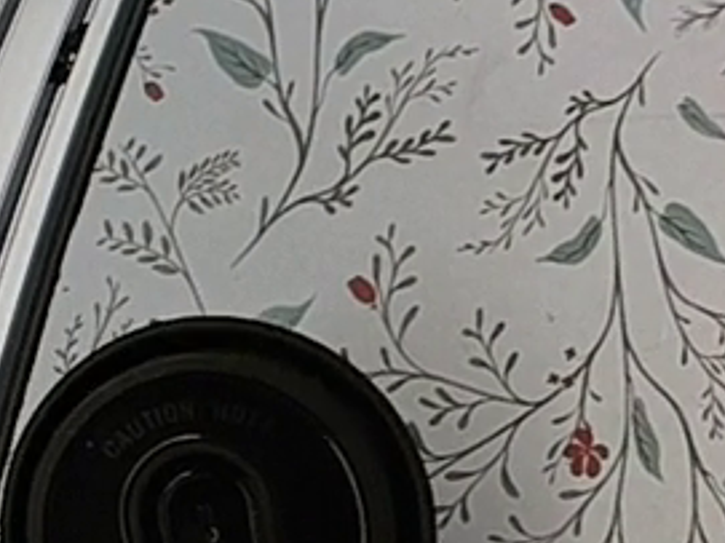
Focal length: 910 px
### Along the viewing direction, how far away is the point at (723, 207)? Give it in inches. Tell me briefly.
The camera is separated from the point at (723, 207) by 12.4 in.

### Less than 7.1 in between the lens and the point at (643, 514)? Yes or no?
no

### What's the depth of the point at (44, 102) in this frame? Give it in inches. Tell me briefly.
The point at (44, 102) has a depth from the camera of 12.5 in.

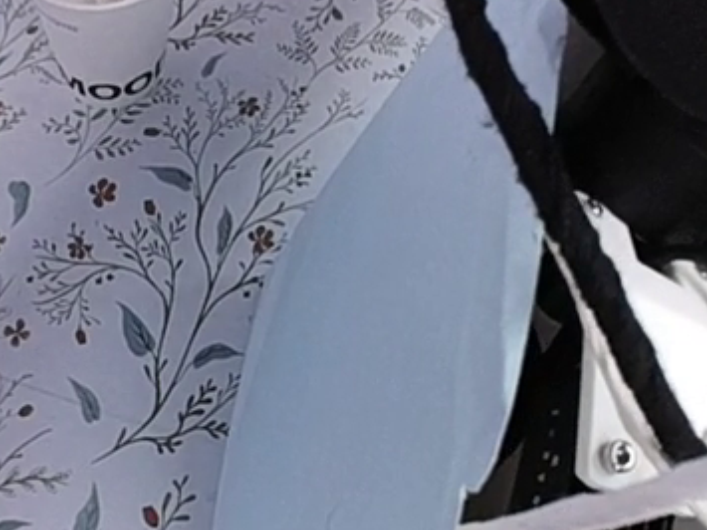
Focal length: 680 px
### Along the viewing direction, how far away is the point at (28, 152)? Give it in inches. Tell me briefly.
The camera is separated from the point at (28, 152) by 14.4 in.

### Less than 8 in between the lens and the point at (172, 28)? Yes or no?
no

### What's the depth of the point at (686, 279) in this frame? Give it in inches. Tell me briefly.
The point at (686, 279) has a depth from the camera of 6.3 in.

